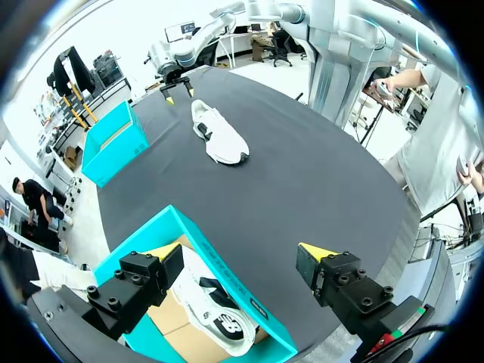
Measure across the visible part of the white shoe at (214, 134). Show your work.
Real size ~ 9.4 cm
Opposite edges: (205, 143), (227, 123)
Apparent size = sqrt((227 - 205)**2 + (143 - 123)**2) = 30 px
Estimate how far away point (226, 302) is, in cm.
25.0
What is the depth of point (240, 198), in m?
0.44
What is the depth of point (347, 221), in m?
0.38
